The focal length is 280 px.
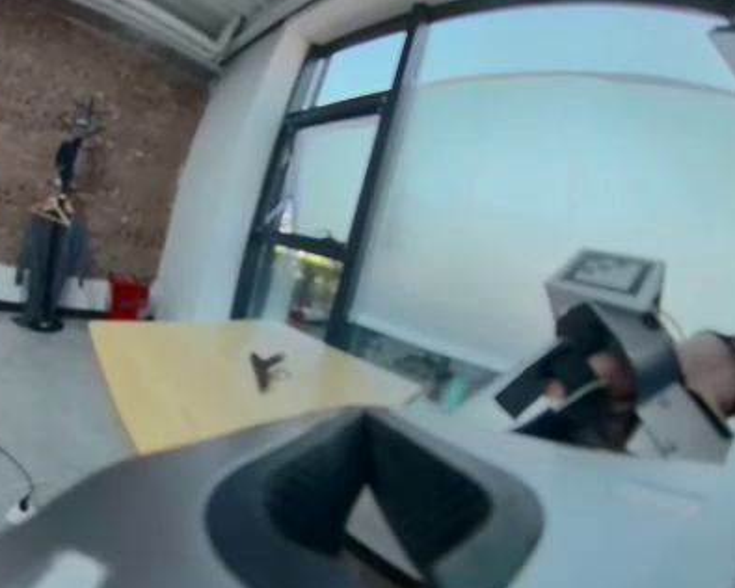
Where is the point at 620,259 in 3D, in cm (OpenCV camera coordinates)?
(17.4, -2.0, 15.5)

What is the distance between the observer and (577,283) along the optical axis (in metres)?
0.151

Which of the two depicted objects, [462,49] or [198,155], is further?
[198,155]

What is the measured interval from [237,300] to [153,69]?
2308 mm

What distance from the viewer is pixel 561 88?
0.870m

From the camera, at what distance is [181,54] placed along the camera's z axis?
71.70 inches

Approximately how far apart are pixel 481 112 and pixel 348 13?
124.5 cm

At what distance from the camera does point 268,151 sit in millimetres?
1771

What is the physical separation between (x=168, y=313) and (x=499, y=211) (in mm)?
2449

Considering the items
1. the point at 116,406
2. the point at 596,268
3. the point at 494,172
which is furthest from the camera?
the point at 494,172

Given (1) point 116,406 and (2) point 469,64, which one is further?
(2) point 469,64

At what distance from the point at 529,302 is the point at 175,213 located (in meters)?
2.825

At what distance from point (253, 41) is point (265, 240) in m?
1.892

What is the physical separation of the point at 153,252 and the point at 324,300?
196.3cm

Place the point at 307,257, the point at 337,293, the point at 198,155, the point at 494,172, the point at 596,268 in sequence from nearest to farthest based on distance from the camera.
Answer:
the point at 596,268, the point at 494,172, the point at 337,293, the point at 307,257, the point at 198,155

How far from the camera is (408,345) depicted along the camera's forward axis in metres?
1.323

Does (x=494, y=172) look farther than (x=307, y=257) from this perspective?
No

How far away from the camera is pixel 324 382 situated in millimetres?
641

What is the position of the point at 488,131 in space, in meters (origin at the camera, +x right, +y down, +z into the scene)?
(0.536, -0.705, 1.055)

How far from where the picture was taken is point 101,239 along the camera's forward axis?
1.858 metres

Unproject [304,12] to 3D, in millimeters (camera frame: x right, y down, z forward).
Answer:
(-441, -1968, 1387)

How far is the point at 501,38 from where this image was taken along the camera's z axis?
1007 millimetres

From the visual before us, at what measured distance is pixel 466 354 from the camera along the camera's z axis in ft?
3.561
